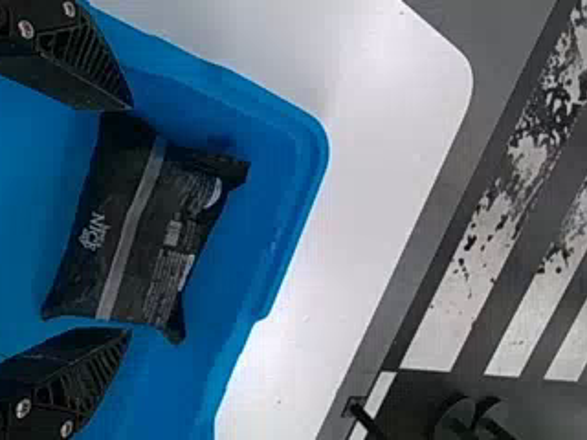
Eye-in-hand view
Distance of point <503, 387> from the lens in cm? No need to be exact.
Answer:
240
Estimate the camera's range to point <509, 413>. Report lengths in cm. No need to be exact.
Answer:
256
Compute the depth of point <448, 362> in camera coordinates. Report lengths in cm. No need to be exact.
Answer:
200
